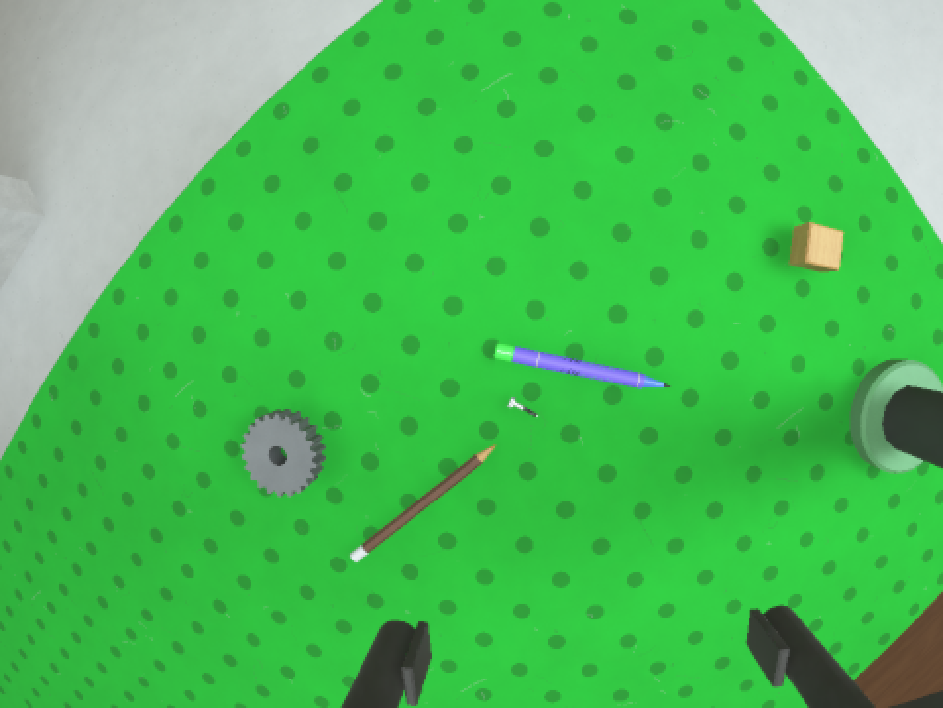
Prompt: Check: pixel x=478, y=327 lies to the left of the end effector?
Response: yes

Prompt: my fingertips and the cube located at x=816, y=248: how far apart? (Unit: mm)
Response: around 334 millimetres

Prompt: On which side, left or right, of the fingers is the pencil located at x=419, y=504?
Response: left

